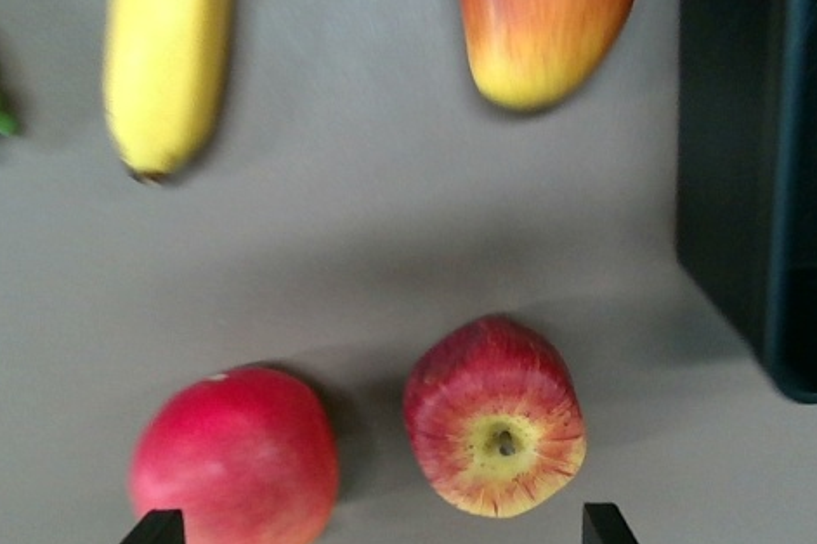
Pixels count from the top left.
Seen from the camera, which direction should I sweep my arm to get from the banana over to the apple: right or left?
A. left
B. right
B. right
If air were blown at the banana from the photo's middle outward, which way would the banana be pushed, left or right?
A. right
B. left
B. left
If your gaze crosses the photo side to side and lands on the red fruit at 235,472 earlier than the apple, which edge is it heading toward, left or right?
A. left
B. right
B. right
